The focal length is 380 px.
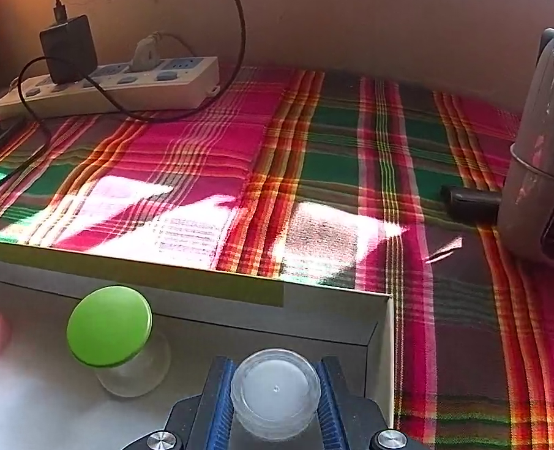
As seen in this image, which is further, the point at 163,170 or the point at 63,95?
the point at 63,95

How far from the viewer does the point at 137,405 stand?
0.416ft

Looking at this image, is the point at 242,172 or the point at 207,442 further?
the point at 242,172

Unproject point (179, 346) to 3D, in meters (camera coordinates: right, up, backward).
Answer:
(-0.040, -0.049, -0.146)

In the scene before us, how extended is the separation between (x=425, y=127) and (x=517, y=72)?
0.16 meters

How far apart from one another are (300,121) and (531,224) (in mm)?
189

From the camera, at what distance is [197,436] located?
2.95 inches

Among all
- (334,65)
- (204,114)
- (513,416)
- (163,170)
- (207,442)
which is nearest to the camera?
(207,442)

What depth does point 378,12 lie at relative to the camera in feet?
1.08

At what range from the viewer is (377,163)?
251 mm

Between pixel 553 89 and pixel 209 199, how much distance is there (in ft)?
0.63

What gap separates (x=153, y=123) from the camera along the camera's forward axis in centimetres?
29.5

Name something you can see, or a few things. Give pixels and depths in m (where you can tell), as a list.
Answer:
- small clear round container [276,400]
- pink-green plaid cloth [549,352]: 0.142 m

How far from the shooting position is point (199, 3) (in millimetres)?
360

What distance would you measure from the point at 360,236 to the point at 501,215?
84 millimetres

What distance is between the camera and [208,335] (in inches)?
5.87

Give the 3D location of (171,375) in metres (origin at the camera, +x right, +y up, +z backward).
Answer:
(-0.042, -0.059, -0.137)

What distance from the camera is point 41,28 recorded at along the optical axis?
0.39 meters
